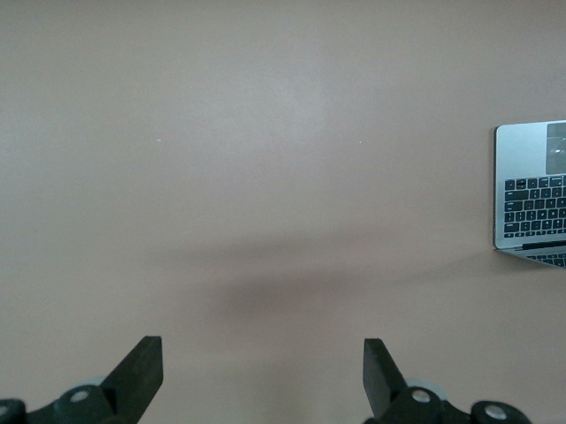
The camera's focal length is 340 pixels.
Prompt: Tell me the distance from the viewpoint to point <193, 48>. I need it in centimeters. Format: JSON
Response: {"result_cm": 53}

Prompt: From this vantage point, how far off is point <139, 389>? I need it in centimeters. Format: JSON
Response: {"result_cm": 13}

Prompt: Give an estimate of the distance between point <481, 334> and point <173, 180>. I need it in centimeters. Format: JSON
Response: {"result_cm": 61}

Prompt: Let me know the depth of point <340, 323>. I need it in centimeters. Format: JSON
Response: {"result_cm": 61}

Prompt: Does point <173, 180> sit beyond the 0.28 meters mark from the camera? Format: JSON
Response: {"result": true}

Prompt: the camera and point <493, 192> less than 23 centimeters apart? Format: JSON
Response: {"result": false}

